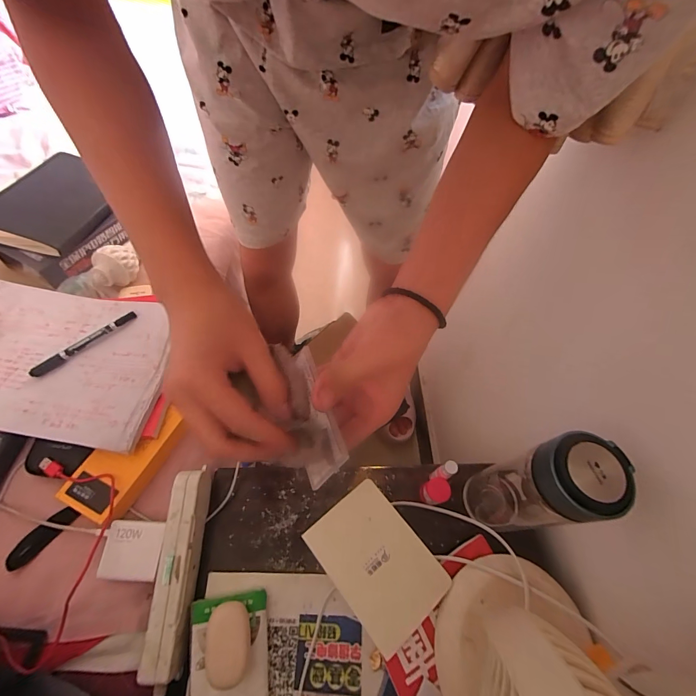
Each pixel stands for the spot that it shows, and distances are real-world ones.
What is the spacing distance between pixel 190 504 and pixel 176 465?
80mm

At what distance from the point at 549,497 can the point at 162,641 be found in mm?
386

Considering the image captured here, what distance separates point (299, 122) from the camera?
428 millimetres

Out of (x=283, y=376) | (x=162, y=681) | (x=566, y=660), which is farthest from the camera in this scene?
(x=162, y=681)

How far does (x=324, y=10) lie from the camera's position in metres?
0.331

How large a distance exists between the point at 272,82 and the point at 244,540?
1.764 ft

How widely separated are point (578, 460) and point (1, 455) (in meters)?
0.640

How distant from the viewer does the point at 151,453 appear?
0.424 metres

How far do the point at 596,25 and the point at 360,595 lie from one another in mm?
499

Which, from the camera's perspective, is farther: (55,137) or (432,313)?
(55,137)

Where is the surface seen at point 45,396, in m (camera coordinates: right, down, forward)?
(-0.385, 0.061, 0.440)

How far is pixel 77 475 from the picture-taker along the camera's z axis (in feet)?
1.333

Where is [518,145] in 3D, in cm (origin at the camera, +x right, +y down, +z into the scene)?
(13.6, -16.1, 27.6)

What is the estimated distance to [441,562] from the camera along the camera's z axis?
1.325ft

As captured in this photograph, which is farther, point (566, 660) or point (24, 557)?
point (24, 557)

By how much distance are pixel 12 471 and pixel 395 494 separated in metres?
0.482

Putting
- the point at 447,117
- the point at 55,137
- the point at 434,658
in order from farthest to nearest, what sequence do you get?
1. the point at 55,137
2. the point at 447,117
3. the point at 434,658

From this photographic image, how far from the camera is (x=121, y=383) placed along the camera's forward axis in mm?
449

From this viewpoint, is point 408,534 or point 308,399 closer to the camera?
point 308,399

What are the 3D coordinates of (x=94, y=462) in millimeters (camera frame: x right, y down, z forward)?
(-304, 138, 415)

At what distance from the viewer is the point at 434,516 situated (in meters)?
0.454

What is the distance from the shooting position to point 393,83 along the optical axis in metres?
0.405

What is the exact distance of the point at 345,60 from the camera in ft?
1.236
